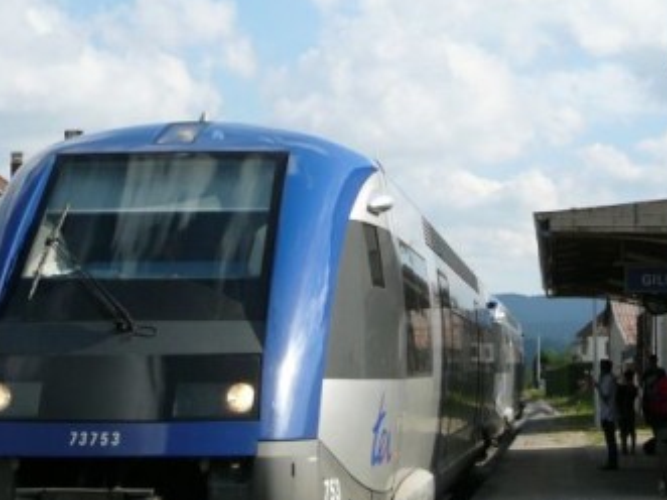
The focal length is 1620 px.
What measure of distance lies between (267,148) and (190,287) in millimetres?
1118

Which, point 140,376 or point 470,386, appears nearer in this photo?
point 140,376

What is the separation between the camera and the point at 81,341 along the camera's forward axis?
840cm

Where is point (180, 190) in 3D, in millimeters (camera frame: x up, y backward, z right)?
(335, -9152, -863)

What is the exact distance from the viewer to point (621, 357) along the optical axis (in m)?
58.5

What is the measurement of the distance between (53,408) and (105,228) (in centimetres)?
130

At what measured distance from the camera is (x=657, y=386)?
18674mm

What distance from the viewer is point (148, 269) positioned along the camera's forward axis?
881 cm

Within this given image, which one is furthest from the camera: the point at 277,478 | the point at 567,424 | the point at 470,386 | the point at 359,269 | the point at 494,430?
the point at 567,424

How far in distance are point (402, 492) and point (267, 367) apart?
2.55 metres

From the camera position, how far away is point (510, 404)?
31.6 metres

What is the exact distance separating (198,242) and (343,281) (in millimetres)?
843

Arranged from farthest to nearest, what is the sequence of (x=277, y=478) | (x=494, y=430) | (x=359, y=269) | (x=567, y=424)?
(x=567, y=424) > (x=494, y=430) > (x=359, y=269) > (x=277, y=478)

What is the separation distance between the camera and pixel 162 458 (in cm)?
799

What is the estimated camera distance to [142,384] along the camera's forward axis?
813 cm

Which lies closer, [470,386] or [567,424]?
[470,386]

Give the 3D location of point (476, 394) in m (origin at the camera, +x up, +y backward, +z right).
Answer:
(-1.63, -18.35, 1.62)

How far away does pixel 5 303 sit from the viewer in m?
8.74

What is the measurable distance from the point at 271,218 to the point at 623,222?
921cm

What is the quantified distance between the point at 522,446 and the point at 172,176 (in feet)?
83.1

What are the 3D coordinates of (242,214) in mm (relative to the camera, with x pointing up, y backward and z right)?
(196, -9022, -504)

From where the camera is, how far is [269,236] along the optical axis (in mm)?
8848

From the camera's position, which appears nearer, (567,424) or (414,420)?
(414,420)
